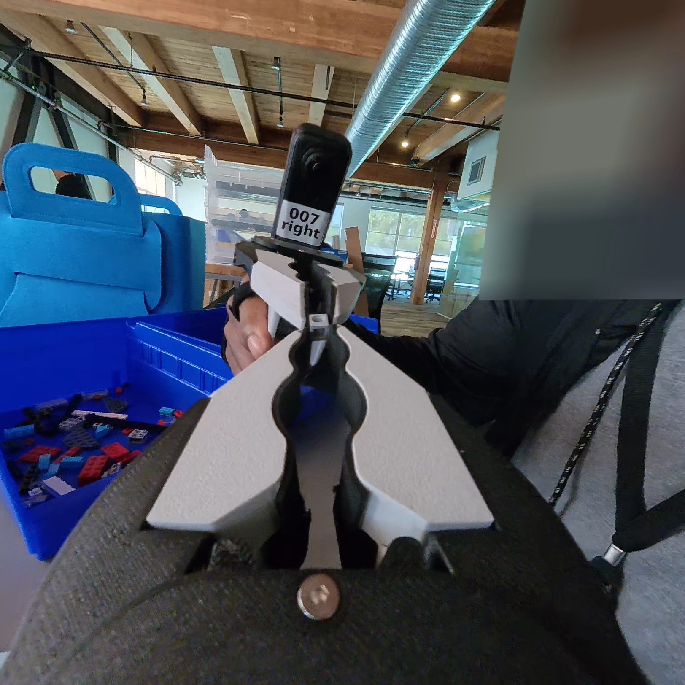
Point (376, 15) sits 129 inches from the camera.
Point (343, 0) sits 126 inches from the camera.
Point (325, 168) sits 10 inches from the camera.
Point (547, 429) sits 14 inches from the camera.
Point (35, 57) sits 181 inches from the camera.
Point (505, 430) sits 16 inches from the camera.
Taking depth into account, point (35, 57) and point (547, 429) are 285 inches apart.
The estimated depth of point (195, 484) from the camera is 3 inches.
